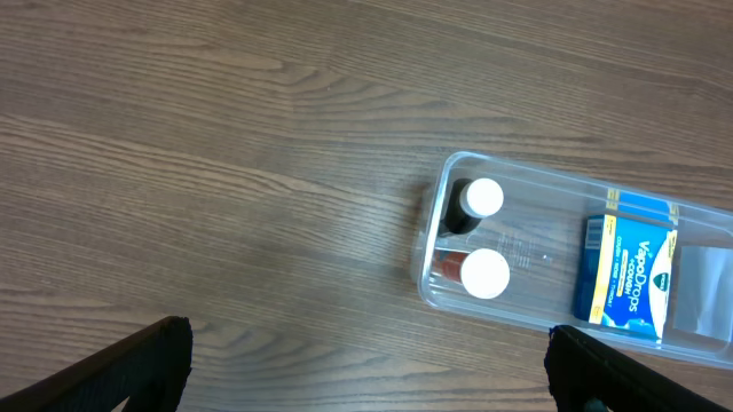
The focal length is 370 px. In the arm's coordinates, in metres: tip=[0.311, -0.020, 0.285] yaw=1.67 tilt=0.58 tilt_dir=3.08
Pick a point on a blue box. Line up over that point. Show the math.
Blue box: pixel (624, 284)
Going straight down, the gripper lands at: (335, 272)
Offset right in the image ≈ 0.289 m
Offset up in the image ≈ -0.009 m
Image right, in the arm's axes = (cos(yaw), sin(yaw)) = (cos(1.67), sin(1.67)) = (-0.099, 0.995)
Image up, in the arm's axes = (-sin(yaw), cos(yaw)) = (-0.995, -0.099)
Move = offset right × image right + offset up × image up = 0.289 × (-0.099, 0.995) + (-0.009) × (-0.995, -0.099) = (-0.020, 0.288) m
Goal = tip + move = (0.311, -0.020) + (-0.020, 0.288) = (0.291, 0.268) m
Distance to move = √((-0.020)² + 0.288²) = 0.289 m
Lined up already (within 0.02 m)? 0.289 ≥ 0.02, so no
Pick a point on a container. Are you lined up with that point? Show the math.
Container: pixel (533, 230)
Going straight down, the gripper lands at: (335, 272)
Offset right in the image ≈ 0.215 m
Offset up in the image ≈ 0.047 m
Image right, in the arm's axes = (cos(yaw), sin(yaw)) = (cos(1.67), sin(1.67)) = (-0.099, 0.995)
Image up, in the arm's axes = (-sin(yaw), cos(yaw)) = (-0.995, -0.099)
Move = offset right × image right + offset up × image up = 0.215 × (-0.099, 0.995) + 0.047 × (-0.995, -0.099) = (-0.068, 0.209) m
Goal = tip + move = (0.311, -0.020) + (-0.068, 0.209) = (0.243, 0.189) m
Distance to move = √((-0.068)² + 0.209²) = 0.220 m
Lined up (within 0.02 m)? 0.220 ≥ 0.02, so no
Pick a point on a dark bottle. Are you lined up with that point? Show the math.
Dark bottle: pixel (477, 195)
Going straight down, the gripper lands at: (335, 272)
Offset right in the image ≈ 0.104 m
Offset up in the image ≈ 0.066 m
Image right, in the arm's axes = (cos(yaw), sin(yaw)) = (cos(1.67), sin(1.67)) = (-0.099, 0.995)
Image up, in the arm's axes = (-sin(yaw), cos(yaw)) = (-0.995, -0.099)
Move = offset right × image right + offset up × image up = 0.104 × (-0.099, 0.995) + 0.066 × (-0.995, -0.099) = (-0.076, 0.097) m
Goal = tip + move = (0.311, -0.020) + (-0.076, 0.097) = (0.235, 0.077) m
Distance to move = √((-0.076)² + 0.097²) = 0.123 m
Lined up (within 0.02 m)? 0.123 ≥ 0.02, so no
